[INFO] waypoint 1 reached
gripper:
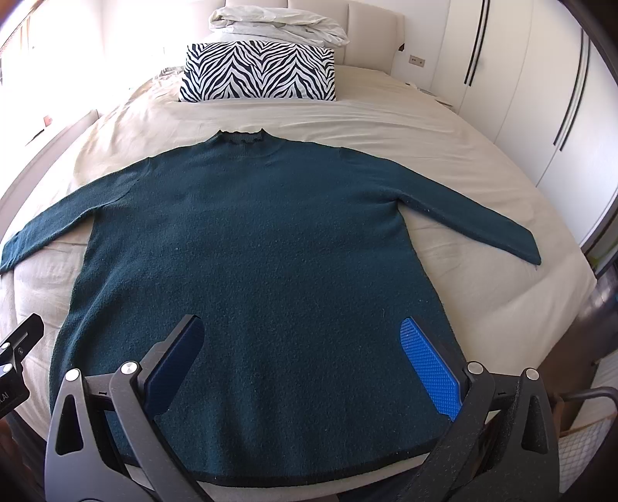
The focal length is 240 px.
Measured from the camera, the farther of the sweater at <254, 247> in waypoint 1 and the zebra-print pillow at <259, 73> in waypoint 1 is the zebra-print pillow.
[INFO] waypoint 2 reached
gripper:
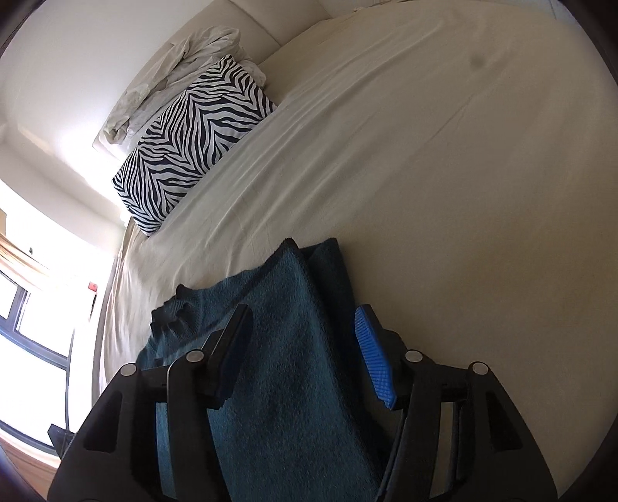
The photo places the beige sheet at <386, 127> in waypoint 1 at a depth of 65 cm.
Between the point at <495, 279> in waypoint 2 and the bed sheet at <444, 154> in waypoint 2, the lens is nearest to the point at <495, 279> in waypoint 2.
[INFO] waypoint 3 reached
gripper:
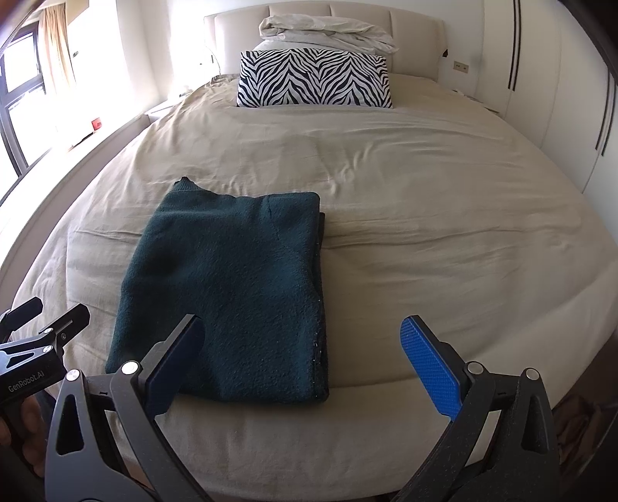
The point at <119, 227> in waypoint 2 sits 192 cm from the camera.
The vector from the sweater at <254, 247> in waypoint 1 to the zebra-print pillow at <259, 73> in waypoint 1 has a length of 76 cm.
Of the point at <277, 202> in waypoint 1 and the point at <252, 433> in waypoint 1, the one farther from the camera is the point at <277, 202> in waypoint 1.
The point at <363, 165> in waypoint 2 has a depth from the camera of 21 cm.
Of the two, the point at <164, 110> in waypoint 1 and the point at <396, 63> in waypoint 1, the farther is the point at <396, 63> in waypoint 1.
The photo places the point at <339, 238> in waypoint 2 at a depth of 19 cm.
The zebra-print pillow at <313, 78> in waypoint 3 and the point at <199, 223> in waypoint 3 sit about 78 cm from each other.
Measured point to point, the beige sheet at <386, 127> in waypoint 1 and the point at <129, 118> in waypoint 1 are 98 cm apart.
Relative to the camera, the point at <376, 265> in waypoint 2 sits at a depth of 16 cm.
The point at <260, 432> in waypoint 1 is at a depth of 20 cm.
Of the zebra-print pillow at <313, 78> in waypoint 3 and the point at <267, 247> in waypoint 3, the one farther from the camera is the zebra-print pillow at <313, 78> in waypoint 3.
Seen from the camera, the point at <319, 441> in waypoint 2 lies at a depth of 12 cm.
